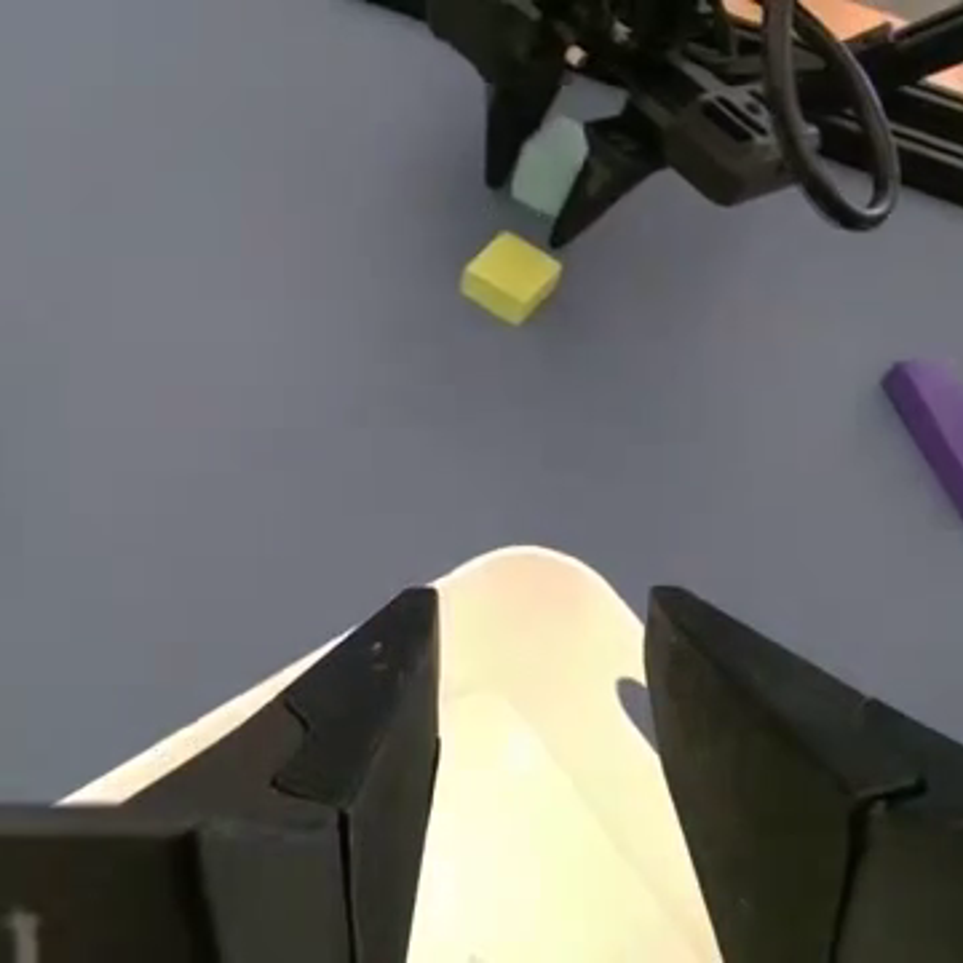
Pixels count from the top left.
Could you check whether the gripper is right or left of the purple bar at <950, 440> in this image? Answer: left
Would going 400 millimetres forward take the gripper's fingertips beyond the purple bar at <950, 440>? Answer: yes
